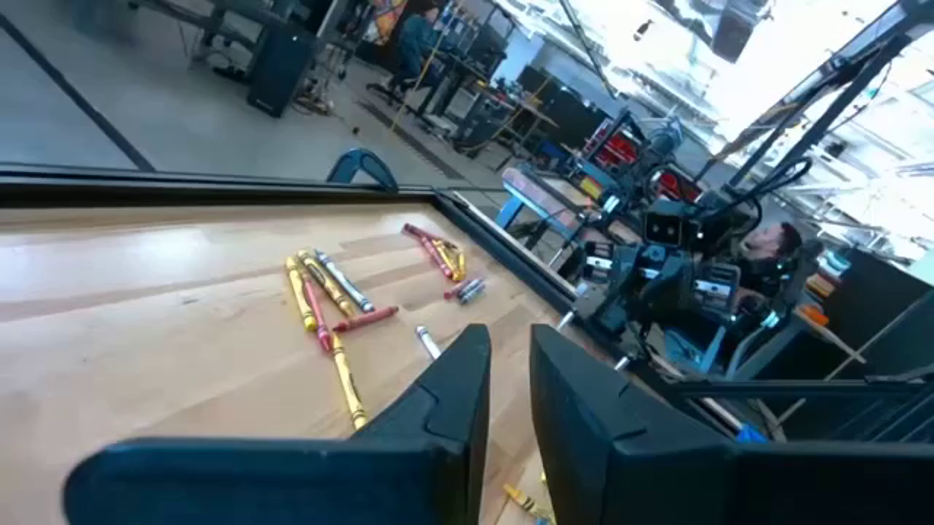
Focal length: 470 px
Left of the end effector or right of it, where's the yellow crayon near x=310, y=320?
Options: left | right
left
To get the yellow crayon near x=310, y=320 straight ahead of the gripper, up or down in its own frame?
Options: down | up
down
